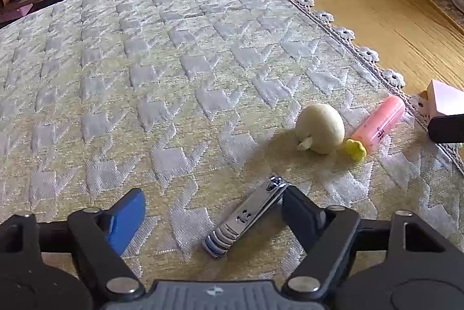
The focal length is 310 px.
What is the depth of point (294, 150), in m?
0.184
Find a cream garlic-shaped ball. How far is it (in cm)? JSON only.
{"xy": [319, 126], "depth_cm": 17.1}
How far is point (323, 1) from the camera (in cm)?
31.7
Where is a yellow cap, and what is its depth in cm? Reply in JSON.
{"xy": [356, 149], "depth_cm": 16.7}
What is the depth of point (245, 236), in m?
0.150
